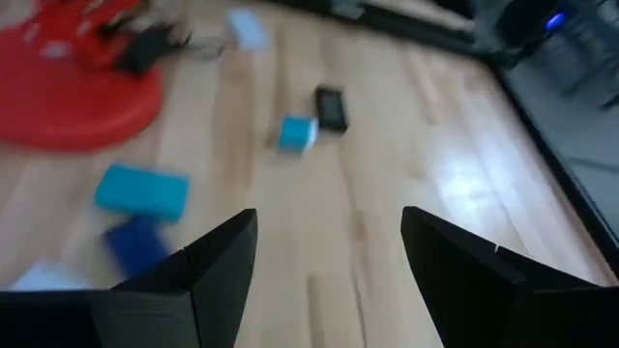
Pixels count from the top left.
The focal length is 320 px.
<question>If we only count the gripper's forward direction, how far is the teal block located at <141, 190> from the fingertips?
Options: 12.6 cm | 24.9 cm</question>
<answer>12.6 cm</answer>
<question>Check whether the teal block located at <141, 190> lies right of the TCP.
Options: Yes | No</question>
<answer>No</answer>
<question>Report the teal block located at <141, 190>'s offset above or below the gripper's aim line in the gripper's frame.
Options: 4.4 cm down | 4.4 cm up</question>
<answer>4.4 cm down</answer>
